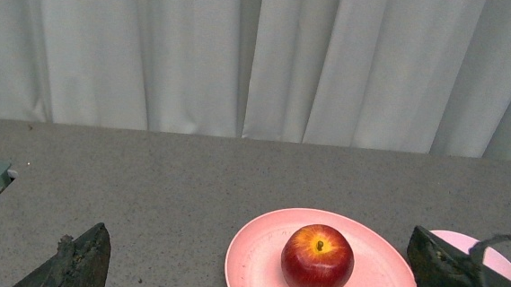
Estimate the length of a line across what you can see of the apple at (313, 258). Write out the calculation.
Real size ~ 7.4 cm
Opposite edges: (291, 236), (341, 286)
Size in pixels = sqrt((341 - 291)**2 + (286 - 236)**2) = 71 px
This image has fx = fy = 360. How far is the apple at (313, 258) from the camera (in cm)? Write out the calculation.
Distance from the camera = focal length * real size / size in pixels = 360 * 7.4 / 71 = 37.5 cm
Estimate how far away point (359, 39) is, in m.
0.620
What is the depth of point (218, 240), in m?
0.495
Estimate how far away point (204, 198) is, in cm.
57.3
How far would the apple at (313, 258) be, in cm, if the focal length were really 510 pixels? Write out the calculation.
Distance from the camera = focal length * real size / size in pixels = 510 * 7.4 / 71 = 53.2 cm
